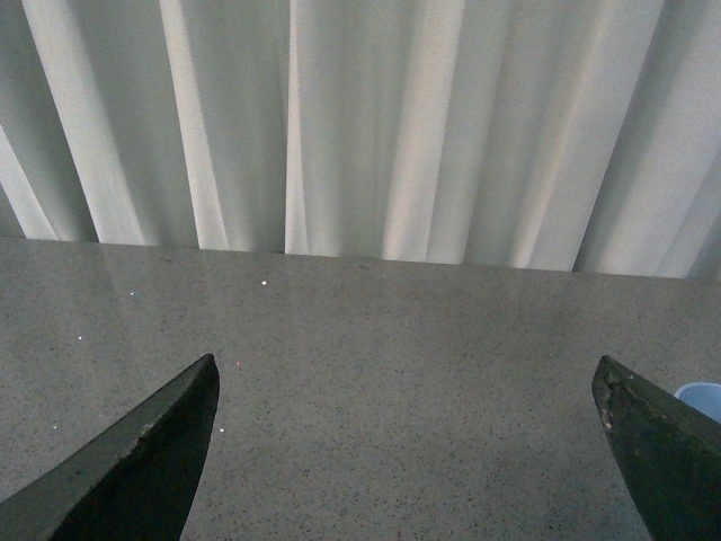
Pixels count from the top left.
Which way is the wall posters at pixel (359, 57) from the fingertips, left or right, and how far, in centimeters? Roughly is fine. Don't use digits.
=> Not found
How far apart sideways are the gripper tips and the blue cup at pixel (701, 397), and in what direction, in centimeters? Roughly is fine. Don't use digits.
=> Right twenty-five centimetres
